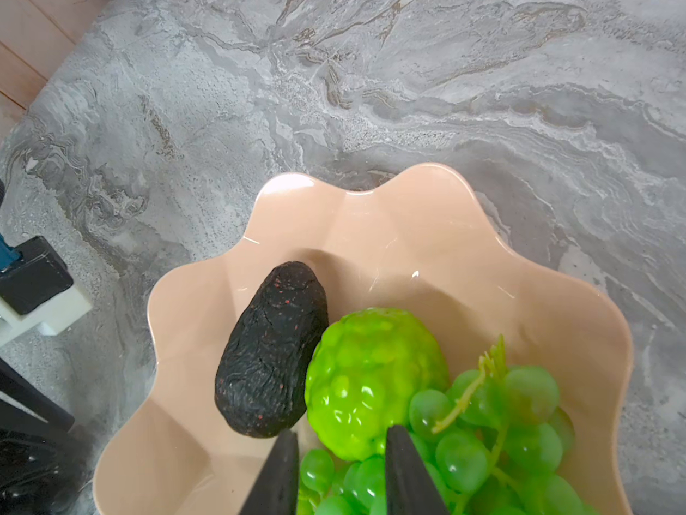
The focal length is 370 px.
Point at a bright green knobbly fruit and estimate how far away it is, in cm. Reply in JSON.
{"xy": [379, 357], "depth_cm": 15.8}
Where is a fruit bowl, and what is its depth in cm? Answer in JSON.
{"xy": [401, 246], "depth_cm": 21.3}
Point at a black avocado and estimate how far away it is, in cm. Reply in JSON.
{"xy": [259, 382], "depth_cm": 18.5}
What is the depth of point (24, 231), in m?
0.41
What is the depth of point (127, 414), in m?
0.28
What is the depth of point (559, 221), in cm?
22.8
